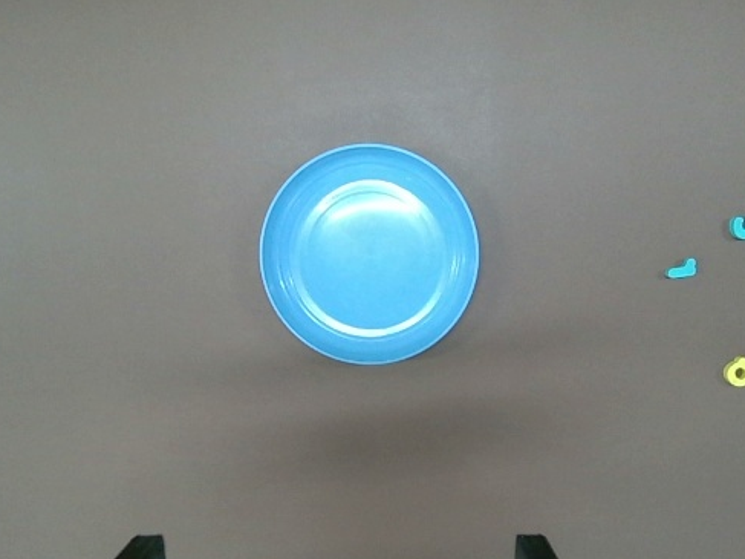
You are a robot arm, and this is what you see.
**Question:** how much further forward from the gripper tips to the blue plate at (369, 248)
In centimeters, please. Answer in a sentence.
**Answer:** To be level with the blue plate at (369, 248), the gripper must still advance 39.5 cm.

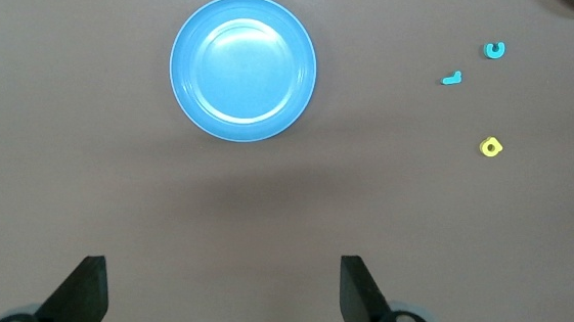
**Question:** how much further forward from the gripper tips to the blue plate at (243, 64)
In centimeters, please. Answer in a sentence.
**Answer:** To be level with the blue plate at (243, 64), the gripper must still advance 39.5 cm.

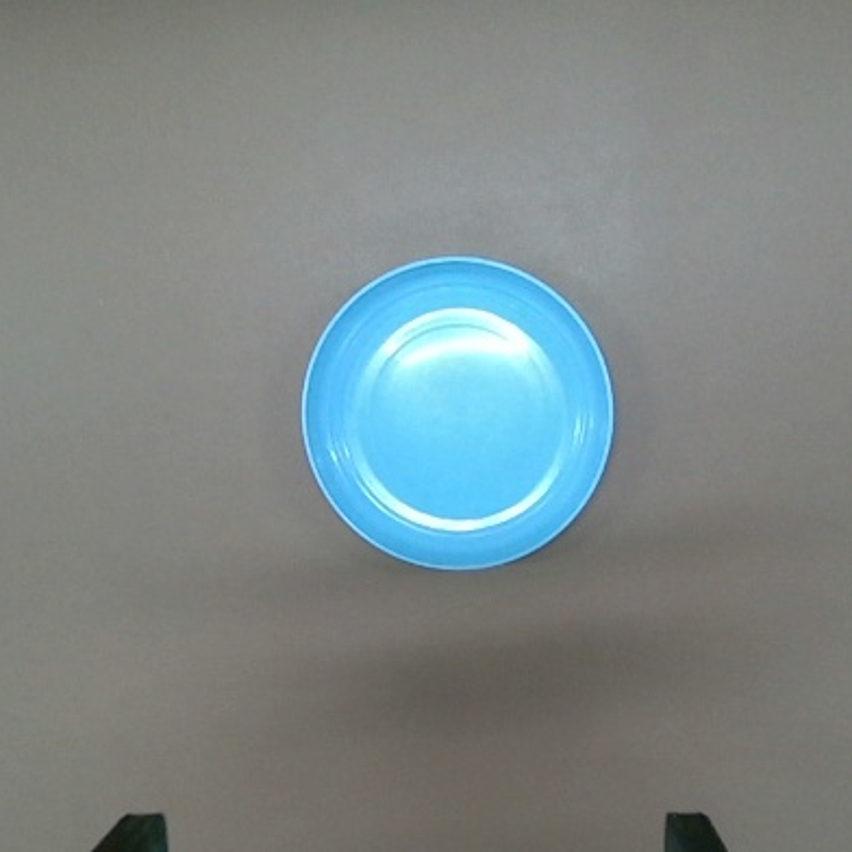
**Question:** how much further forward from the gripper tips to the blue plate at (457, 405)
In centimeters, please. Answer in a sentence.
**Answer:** To be level with the blue plate at (457, 405), the gripper must still advance 39.5 cm.

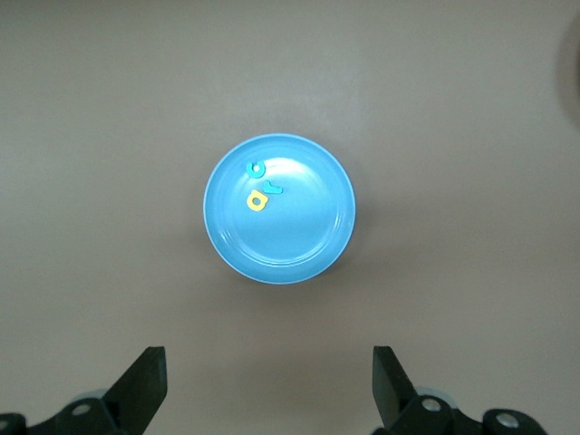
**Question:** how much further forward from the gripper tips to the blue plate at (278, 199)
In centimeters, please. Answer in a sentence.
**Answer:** To be level with the blue plate at (278, 199), the gripper must still advance 31.4 cm.

